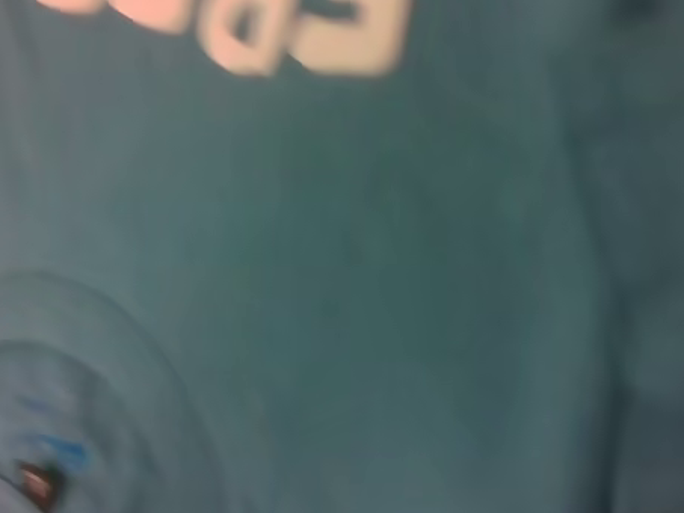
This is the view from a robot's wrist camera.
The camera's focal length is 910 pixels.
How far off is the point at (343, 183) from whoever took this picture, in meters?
about 0.289 meters
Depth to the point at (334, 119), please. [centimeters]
about 28.9 centimeters
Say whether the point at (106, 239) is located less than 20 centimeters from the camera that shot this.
no
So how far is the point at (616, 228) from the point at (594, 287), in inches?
about 0.7 inches
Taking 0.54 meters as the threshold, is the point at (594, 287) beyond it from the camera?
no
